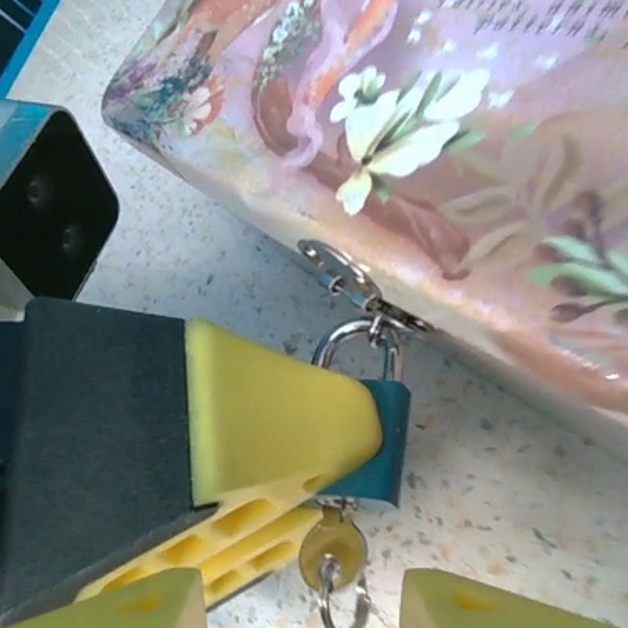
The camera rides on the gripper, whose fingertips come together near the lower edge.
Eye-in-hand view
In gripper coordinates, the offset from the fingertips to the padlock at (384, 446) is 16 mm to the right, 1 mm up and 38 mm forward.
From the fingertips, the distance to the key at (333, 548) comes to 32 mm.
